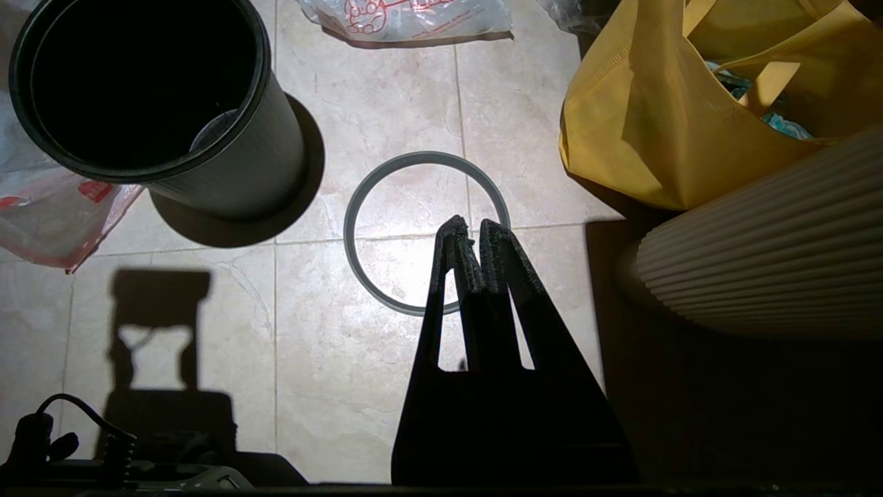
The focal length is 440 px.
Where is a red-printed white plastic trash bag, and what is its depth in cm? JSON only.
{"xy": [363, 19], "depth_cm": 69.0}
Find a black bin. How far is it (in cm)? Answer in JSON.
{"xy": [152, 102], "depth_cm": 60.7}
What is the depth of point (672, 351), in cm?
66.5
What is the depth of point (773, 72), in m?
0.400
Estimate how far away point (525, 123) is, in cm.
72.6
